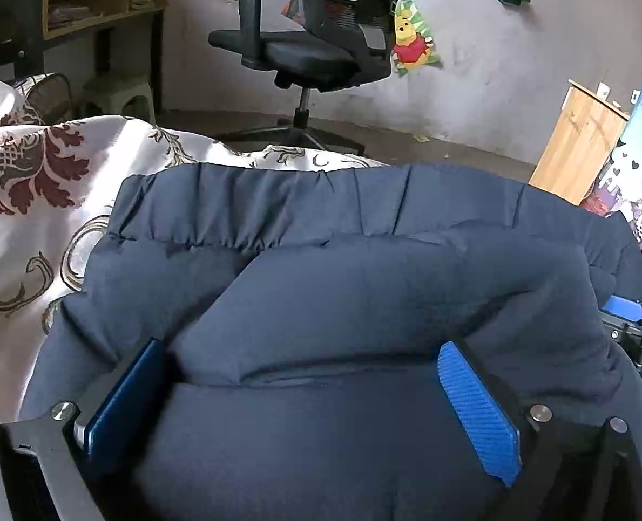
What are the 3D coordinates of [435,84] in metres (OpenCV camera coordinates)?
(0.660, -0.972, 1.591)

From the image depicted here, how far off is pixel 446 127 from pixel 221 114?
130.8 cm

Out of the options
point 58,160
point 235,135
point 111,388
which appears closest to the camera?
point 111,388

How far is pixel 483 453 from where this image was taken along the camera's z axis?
7.4 centimetres

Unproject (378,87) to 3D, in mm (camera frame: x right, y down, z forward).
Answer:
(323, -921, 1579)

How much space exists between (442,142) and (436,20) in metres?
0.747

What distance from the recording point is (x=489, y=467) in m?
0.068

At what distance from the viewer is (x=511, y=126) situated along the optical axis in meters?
1.821

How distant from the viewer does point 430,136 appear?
183.4 cm

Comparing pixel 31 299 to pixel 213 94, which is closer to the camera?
pixel 31 299

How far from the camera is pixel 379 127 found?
175.9 cm

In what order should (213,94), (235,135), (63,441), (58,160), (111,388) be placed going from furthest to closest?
1. (213,94)
2. (235,135)
3. (58,160)
4. (111,388)
5. (63,441)

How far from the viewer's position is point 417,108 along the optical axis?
1690mm

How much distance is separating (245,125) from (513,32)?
1669mm

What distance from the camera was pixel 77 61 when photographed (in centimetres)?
92.9

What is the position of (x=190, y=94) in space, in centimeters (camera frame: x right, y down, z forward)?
(-65.0, -84.5, 143.2)

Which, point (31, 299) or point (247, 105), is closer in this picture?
point (31, 299)

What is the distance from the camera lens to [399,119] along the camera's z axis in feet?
5.687

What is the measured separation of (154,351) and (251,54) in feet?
2.752

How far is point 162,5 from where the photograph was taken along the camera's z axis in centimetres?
102.7

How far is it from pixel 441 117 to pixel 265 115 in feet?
3.361

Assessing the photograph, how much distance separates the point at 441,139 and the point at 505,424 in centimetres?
206.7

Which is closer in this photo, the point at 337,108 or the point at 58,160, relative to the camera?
the point at 58,160
